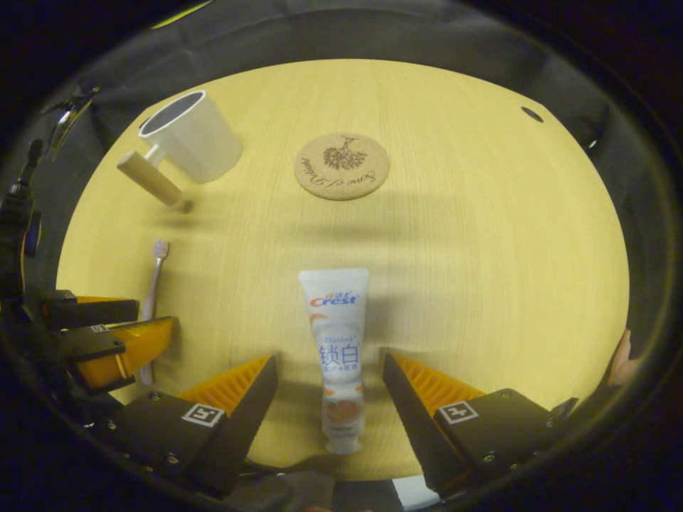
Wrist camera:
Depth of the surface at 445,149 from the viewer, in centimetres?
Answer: 20.8 centimetres
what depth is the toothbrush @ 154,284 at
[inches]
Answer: 6.8 inches
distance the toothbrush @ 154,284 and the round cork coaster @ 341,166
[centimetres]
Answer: 23.2 centimetres
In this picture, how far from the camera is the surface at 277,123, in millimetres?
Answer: 229 millimetres
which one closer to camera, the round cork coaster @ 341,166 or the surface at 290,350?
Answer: The surface at 290,350
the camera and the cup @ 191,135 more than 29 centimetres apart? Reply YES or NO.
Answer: NO
